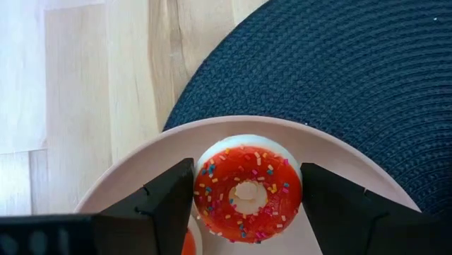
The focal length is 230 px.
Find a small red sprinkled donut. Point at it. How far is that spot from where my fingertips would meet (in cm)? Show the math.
Where the fingertips would meet: pixel (249, 169), depth ≈ 11.0 cm
Small red sprinkled donut: pixel (247, 188), depth ≈ 8.5 cm
Forward = object depth − fingertip depth = 8.5 − 11.0 = -2.5 cm
Right of the fingertips ≈ -0.3 cm
Down from the fingertips ≈ 0.2 cm
Straight-line distance = √(forward² + right² + down²) = √((-2.5)² + (-0.3)² + 0.2²) = 2.5 cm
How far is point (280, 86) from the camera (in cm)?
14.2
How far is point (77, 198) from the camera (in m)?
0.141
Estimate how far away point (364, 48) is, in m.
0.141
